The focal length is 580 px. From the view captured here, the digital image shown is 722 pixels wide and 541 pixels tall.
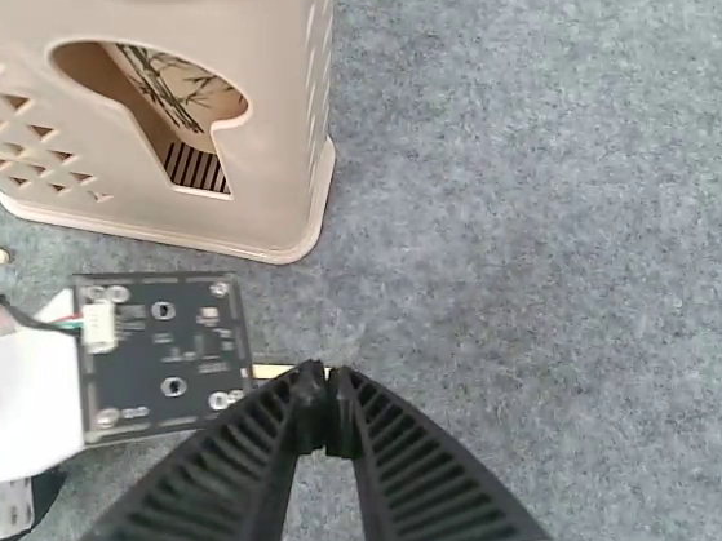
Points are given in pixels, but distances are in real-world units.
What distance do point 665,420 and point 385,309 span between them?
0.129m

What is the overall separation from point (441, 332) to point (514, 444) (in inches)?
2.19

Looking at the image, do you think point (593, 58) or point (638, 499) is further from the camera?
point (593, 58)

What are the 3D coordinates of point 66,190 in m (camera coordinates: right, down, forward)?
(-0.114, -0.031, 0.231)

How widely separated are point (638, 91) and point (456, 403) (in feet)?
0.628

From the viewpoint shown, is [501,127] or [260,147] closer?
[260,147]

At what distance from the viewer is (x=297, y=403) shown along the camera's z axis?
0.381 feet

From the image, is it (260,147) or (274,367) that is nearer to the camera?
(260,147)

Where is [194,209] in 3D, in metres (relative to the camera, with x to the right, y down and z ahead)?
(-0.064, -0.023, 0.226)

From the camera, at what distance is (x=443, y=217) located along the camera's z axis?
10.74 inches

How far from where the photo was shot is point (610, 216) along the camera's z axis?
10.91 inches

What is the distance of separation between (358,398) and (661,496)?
0.183 m

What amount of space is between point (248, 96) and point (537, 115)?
19.1 cm

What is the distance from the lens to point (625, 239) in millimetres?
273

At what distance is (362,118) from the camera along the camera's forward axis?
28.9 cm

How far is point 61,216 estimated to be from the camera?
257 mm

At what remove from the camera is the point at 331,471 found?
232mm

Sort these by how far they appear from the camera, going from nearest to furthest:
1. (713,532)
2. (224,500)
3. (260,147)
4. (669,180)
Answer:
1. (224,500)
2. (260,147)
3. (713,532)
4. (669,180)

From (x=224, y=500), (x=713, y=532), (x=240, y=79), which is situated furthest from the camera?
(x=713, y=532)

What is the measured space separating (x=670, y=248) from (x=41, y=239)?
0.286 meters

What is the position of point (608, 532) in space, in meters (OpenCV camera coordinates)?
(0.100, 0.105, 0.230)

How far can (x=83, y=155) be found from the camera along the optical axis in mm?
197

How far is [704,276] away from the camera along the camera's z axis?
0.884 ft
